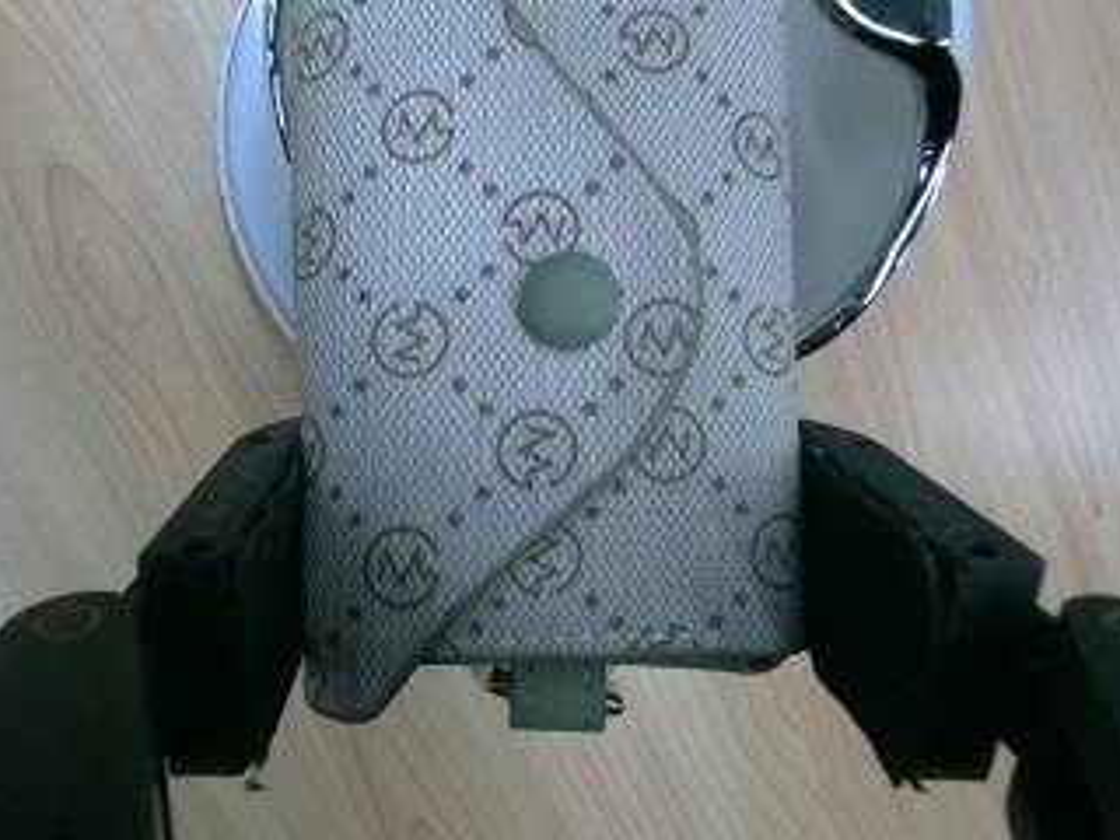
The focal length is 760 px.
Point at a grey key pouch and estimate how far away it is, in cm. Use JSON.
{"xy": [547, 334], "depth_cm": 7.3}
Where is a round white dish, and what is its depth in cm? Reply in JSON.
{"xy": [880, 159], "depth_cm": 13.6}
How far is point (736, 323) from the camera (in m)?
0.08
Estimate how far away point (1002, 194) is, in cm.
27.2
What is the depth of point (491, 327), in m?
0.07
